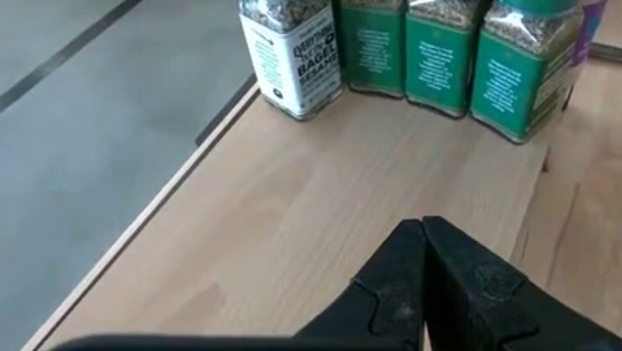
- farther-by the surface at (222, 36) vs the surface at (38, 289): 55.4cm
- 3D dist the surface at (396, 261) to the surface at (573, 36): 23.2cm
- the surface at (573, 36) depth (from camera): 25.3cm
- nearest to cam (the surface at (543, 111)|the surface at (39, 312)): the surface at (543, 111)
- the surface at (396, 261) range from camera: 8.1cm
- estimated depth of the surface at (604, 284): 28.2cm
